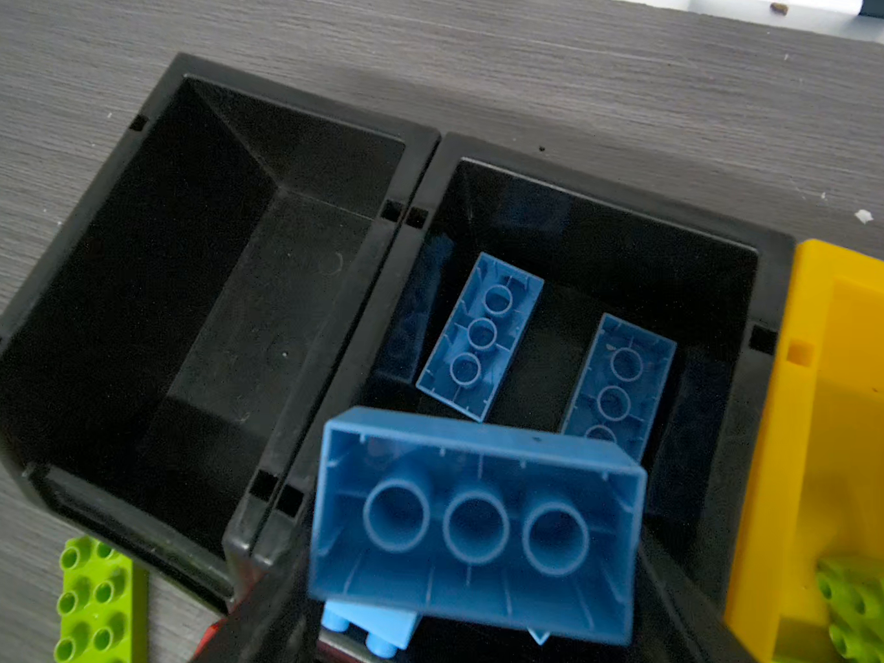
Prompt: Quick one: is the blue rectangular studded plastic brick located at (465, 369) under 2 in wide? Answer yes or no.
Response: yes

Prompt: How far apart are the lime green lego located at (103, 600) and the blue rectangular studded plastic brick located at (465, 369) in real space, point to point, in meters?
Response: Straight line: 0.178 m.

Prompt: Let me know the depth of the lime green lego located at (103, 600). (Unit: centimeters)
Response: 18.3 cm.

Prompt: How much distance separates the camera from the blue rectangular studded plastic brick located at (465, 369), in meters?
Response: That's 0.185 m.

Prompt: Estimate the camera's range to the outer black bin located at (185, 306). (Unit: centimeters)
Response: Roughly 21.1 cm from the viewpoint.

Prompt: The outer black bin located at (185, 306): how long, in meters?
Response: It measures roughly 0.183 m.

